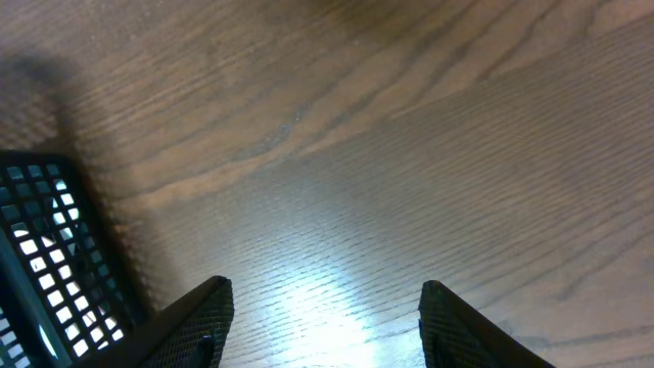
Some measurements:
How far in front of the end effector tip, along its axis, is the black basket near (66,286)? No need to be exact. ~4 inches.
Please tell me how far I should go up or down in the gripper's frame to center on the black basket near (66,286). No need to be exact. 3 inches down.
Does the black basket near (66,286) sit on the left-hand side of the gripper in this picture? Yep.
